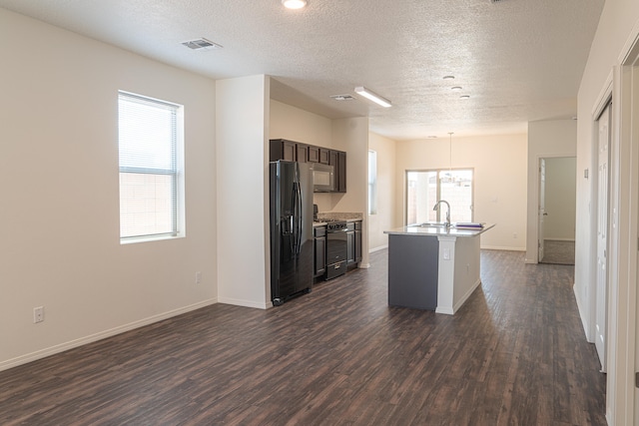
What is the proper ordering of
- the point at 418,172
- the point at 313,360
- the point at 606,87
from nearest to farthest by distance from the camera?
the point at 606,87 → the point at 313,360 → the point at 418,172

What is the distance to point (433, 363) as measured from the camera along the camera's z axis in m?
3.48

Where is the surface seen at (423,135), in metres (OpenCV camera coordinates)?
(2.47, -1.85, 10.43)

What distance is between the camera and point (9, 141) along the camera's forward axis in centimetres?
337

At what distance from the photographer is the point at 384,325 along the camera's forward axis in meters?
4.52

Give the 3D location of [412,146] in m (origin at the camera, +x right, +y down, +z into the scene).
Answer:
(2.43, -1.74, 11.44)

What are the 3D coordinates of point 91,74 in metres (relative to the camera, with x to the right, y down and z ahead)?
(-2.06, -1.25, 3.96)

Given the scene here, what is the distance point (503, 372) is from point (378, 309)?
1970 mm

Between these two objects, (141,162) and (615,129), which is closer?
(615,129)

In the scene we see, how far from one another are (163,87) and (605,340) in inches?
182

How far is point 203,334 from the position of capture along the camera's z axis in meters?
4.22

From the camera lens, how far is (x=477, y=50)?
14.0 ft

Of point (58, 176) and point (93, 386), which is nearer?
point (93, 386)

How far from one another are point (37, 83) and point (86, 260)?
1.54 metres

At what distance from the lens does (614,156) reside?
2.46 meters

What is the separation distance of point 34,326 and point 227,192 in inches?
96.1

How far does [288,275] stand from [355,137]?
3.47m

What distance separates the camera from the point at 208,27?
3.67m

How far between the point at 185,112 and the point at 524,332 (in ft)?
13.9

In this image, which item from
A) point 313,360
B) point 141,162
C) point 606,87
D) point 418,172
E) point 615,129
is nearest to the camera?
point 615,129

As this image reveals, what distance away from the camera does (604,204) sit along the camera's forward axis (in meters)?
3.36

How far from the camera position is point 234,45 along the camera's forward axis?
4.11 metres

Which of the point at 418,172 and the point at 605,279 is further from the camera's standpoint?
the point at 418,172
